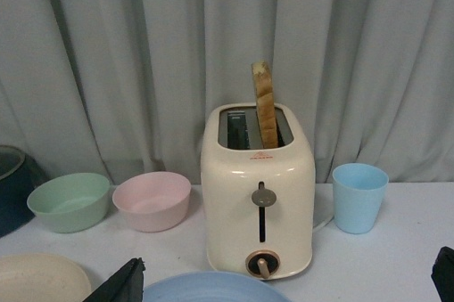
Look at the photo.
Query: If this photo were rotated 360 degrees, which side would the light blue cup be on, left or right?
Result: right
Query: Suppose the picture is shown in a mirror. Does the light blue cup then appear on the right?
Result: no
